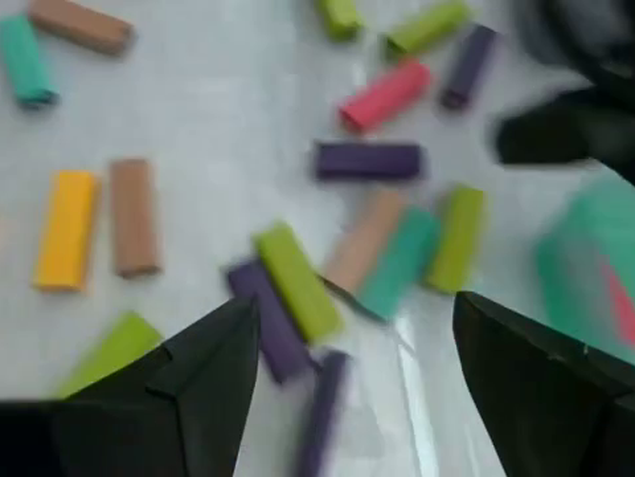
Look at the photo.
Does the TCP fall short of the teal block located at column 24, row 60 after 0.4m along its heading?

No

Does the TCP fall short of the yellow block located at column 65, row 245 after 0.07m along its heading?

Yes

Does the TCP fall short of the brown block located at column 132, row 194 after 0.3m along its heading?

No

what correction lines the end effector up with the teal block located at column 24, row 60? horizontal and vertical

Left by 0.211m, up by 0.068m

The brown block located at column 132, row 194 right of the gripper?

No

My fingers vs the yellow block located at column 65, row 245: how far apart, left to right?

Left by 0.157m

